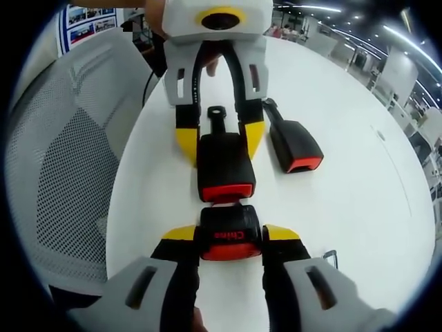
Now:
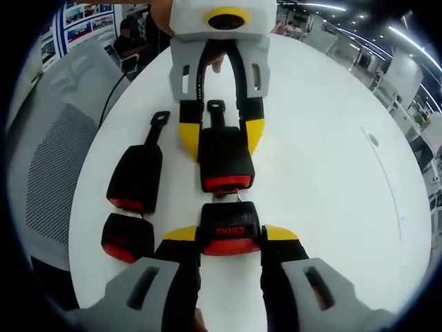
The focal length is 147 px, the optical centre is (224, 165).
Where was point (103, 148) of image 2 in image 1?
[152, 140]
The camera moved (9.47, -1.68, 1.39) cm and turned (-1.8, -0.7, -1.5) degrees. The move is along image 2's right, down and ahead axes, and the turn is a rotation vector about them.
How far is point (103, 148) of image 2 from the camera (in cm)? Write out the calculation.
Same point in image 1: (152, 140)
Lens distortion: too large to triangulate
Estimated depth ≈ 17.5 cm
